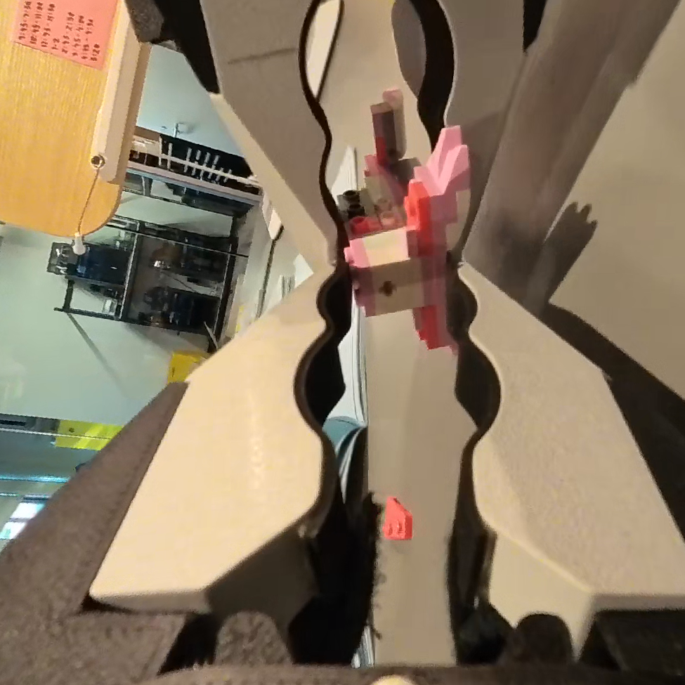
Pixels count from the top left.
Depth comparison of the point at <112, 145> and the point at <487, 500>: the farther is the point at <112, 145>.
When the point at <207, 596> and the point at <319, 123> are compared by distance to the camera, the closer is the point at <207, 596>.
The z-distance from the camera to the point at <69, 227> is 552 mm.
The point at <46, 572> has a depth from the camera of 70 mm.
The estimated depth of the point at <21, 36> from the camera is 523 mm.
